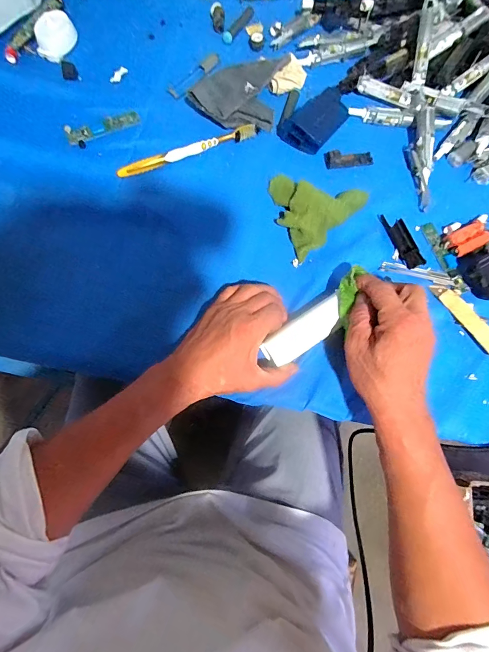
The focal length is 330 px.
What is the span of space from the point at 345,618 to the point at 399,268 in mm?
410

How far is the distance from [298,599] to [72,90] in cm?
67.8

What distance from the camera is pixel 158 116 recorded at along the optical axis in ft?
1.425

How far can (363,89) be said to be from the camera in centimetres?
43.4

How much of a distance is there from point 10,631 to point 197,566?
167 millimetres

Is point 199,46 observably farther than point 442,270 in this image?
Yes

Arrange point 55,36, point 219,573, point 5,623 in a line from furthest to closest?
point 55,36, point 219,573, point 5,623

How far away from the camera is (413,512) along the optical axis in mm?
268

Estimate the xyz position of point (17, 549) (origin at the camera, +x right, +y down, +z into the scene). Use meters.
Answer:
(-0.174, 0.172, 0.251)

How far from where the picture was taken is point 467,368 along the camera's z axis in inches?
14.35

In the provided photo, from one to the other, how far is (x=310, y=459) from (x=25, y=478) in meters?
0.334

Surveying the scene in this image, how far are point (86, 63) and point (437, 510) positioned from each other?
2.135 feet

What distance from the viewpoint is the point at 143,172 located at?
0.408 metres

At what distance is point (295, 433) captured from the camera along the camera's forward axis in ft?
1.541

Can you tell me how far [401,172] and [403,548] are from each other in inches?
16.38

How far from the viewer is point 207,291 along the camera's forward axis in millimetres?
374

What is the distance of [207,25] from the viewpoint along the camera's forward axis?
466 millimetres

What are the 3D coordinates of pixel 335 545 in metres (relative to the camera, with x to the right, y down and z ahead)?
(0.114, 0.273, 0.406)

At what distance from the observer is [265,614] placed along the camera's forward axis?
1.064 feet

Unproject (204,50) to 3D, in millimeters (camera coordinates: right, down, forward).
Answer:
(-55, -385, 456)

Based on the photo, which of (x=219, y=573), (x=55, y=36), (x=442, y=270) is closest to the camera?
(x=219, y=573)

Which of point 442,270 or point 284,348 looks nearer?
point 284,348

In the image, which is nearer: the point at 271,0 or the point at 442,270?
the point at 442,270
